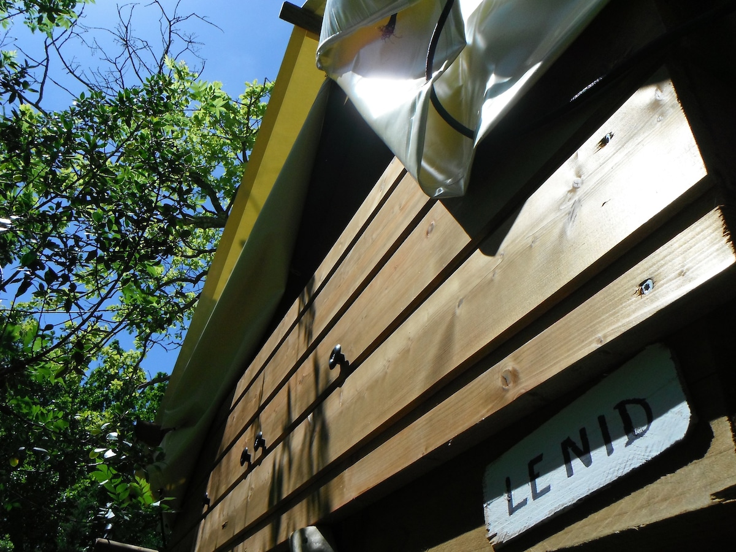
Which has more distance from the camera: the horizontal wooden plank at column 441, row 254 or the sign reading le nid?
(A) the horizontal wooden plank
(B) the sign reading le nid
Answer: A
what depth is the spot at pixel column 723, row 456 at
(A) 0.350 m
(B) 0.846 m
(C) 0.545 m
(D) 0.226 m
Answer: B
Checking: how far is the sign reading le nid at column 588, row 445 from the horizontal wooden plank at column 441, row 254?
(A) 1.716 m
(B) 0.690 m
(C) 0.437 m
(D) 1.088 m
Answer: C
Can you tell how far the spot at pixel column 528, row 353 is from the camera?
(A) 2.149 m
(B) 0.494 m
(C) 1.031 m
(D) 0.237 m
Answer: C
